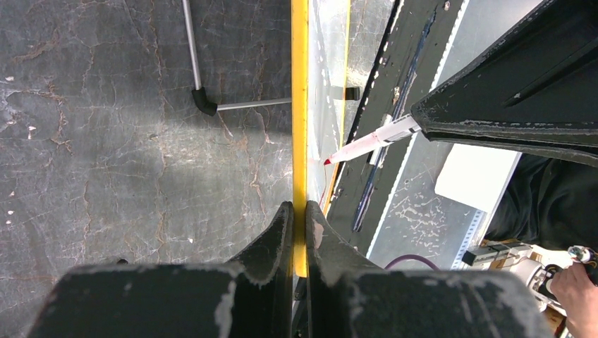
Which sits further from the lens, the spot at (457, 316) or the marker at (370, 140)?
marker at (370, 140)
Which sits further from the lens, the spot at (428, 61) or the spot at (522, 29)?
spot at (428, 61)
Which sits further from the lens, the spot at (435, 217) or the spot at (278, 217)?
spot at (435, 217)
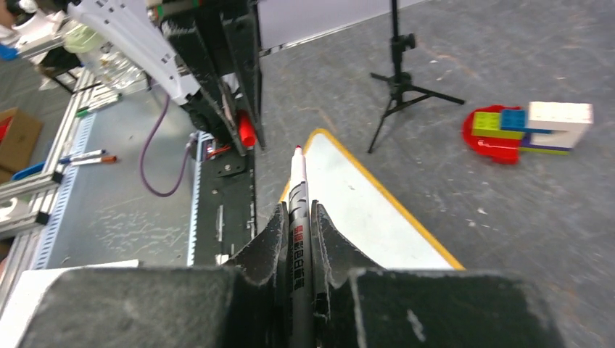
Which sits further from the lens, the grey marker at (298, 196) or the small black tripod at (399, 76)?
small black tripod
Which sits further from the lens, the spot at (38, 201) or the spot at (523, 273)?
spot at (38, 201)
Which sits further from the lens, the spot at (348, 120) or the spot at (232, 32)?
spot at (348, 120)
